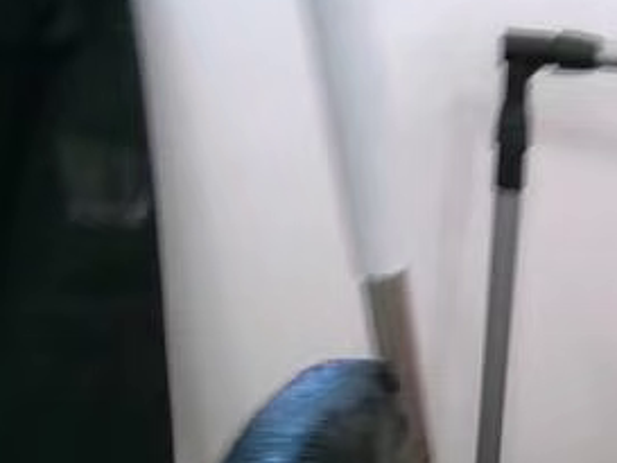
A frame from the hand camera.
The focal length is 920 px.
Input: How far away does the spot at (x=229, y=152) sit from the point where this was shot in cm?
Output: 77.8 cm
Input: does the spot at (x=143, y=5) sit further than 100 cm away from the lens
Output: No
Input: Find the distance between the spot at (x=154, y=265) and the spot at (x=143, y=5). (Unit: cm)
Output: 19.9 cm
Input: how far the spot at (x=496, y=412) from the spot at (x=251, y=344)
(Unit: cm)
Output: 23.4 cm
Input: Identify whichever of the spot at (x=496, y=412) and the spot at (x=251, y=344) lies farther from the camera.
Output: The spot at (x=251, y=344)
Input: is the spot at (x=175, y=111) closer than 200 cm to the camera
Output: Yes
Input: What depth would a depth sensor at the camera report for the spot at (x=118, y=156) in cm?
Output: 73.8 cm
Input: the camera and the spot at (x=154, y=265) less than 100 cm apart?
Output: Yes
